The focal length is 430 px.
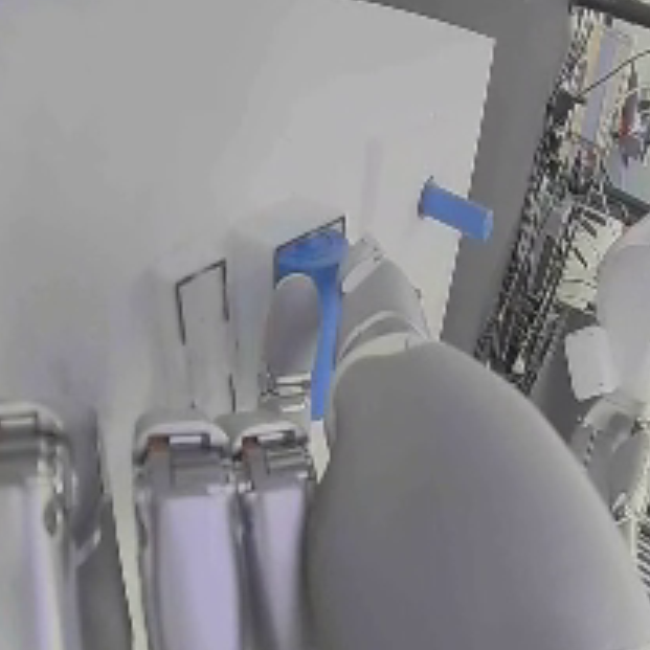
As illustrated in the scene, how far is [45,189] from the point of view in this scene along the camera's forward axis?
9.0cm

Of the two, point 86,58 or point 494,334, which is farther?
point 494,334

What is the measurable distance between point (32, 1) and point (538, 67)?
1.620 feet

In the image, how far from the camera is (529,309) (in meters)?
0.72

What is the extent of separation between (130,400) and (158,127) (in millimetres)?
68

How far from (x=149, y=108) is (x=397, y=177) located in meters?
0.15

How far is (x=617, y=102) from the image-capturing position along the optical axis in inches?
29.82

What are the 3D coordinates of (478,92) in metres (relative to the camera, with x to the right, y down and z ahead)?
(0.112, -0.141, 0.286)

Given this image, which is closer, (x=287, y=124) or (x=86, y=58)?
(x=86, y=58)

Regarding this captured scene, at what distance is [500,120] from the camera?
359 millimetres

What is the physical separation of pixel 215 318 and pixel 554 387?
2.801 feet

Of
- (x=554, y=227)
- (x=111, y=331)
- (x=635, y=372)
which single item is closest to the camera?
(x=111, y=331)

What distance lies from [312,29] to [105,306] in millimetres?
105

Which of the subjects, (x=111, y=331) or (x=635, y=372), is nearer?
(x=111, y=331)

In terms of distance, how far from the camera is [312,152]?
165 millimetres

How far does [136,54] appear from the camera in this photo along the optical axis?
0.10 meters

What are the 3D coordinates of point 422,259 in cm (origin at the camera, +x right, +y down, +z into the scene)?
(6.7, -3.7, 28.6)

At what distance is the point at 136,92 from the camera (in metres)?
0.10

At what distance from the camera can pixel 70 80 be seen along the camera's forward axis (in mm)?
87

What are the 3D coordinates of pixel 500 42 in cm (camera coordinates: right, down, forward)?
(14.0, -18.9, 30.3)

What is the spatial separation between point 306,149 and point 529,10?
32.6cm

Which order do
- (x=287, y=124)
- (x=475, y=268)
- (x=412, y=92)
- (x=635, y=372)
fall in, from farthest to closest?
(x=475, y=268) → (x=635, y=372) → (x=412, y=92) → (x=287, y=124)

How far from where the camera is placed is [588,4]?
0.46 m
